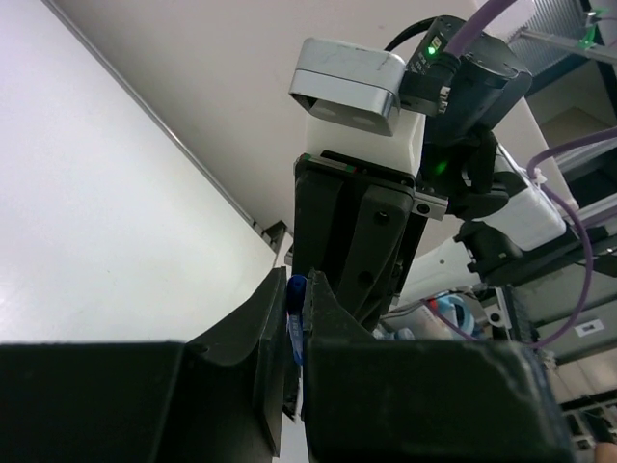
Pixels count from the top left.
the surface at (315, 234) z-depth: 19.3 cm
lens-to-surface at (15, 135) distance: 44.7 cm
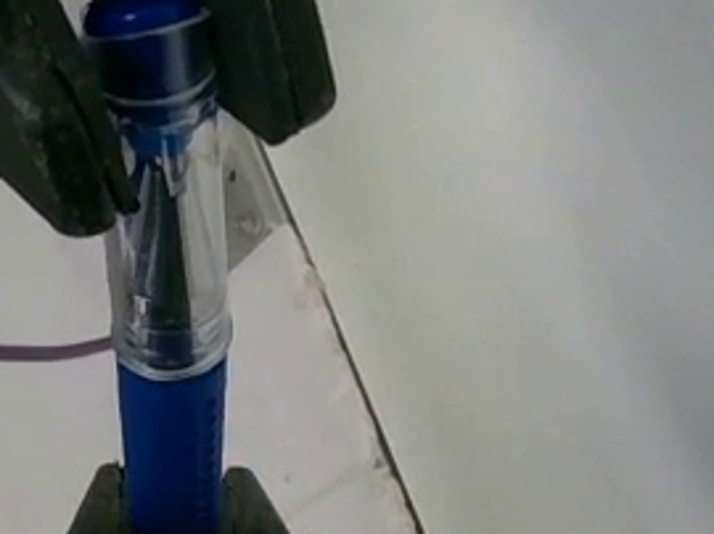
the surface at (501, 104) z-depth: 44.0 cm
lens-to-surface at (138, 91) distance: 7.3 cm
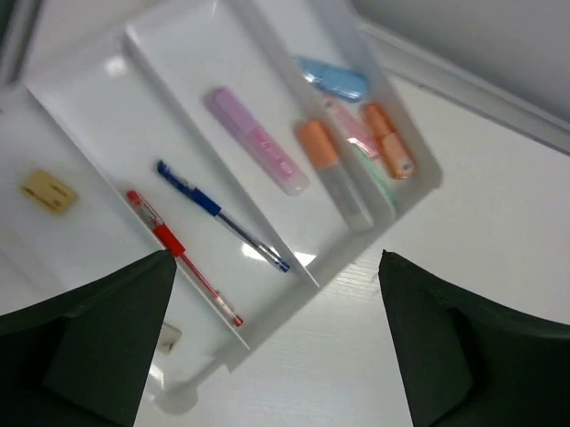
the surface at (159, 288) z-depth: 13.4 cm
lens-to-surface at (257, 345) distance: 30.7 cm
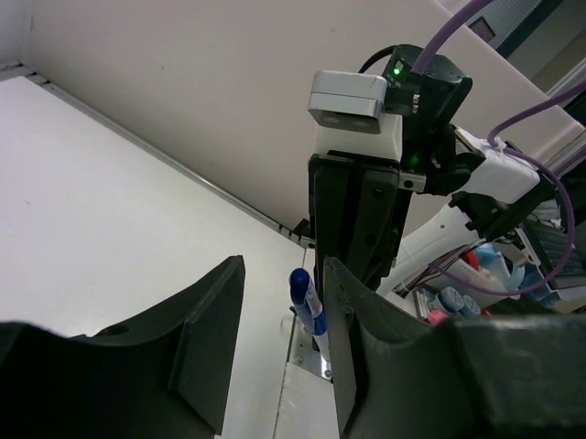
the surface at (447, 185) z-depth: 33.7 cm
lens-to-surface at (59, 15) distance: 73.0 cm
